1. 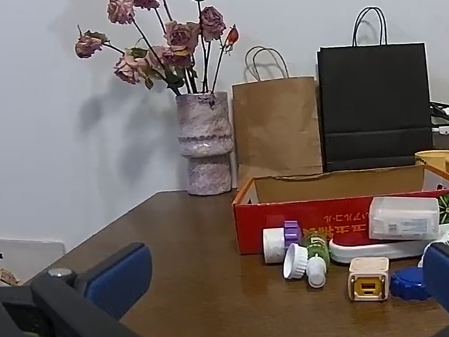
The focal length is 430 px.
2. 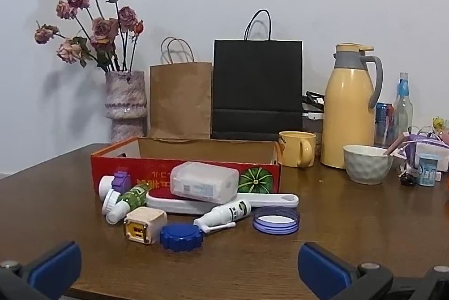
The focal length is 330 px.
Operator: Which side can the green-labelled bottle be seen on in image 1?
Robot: right
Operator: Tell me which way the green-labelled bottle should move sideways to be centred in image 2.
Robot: right
